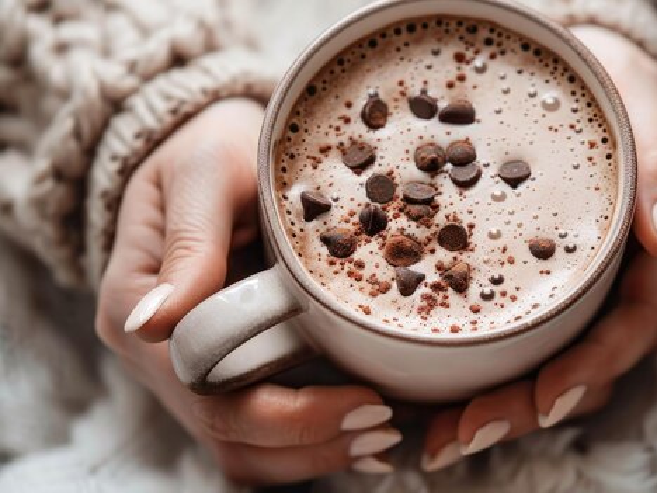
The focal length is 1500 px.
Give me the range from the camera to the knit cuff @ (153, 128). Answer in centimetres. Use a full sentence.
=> The distance from the camera to the knit cuff @ (153, 128) is 43.4 centimetres.
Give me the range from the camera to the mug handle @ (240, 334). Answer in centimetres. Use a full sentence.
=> The distance from the camera to the mug handle @ (240, 334) is 36.0 centimetres.
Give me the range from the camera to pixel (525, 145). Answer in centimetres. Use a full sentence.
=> The distance from the camera to pixel (525, 145) is 38.5 centimetres.
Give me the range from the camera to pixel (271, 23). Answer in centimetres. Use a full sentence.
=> The distance from the camera to pixel (271, 23) is 51.6 centimetres.
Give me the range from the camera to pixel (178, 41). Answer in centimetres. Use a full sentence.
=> The distance from the camera to pixel (178, 41) is 44.5 centimetres.
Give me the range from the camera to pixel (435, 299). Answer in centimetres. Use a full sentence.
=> The distance from the camera to pixel (435, 299) is 37.2 centimetres.
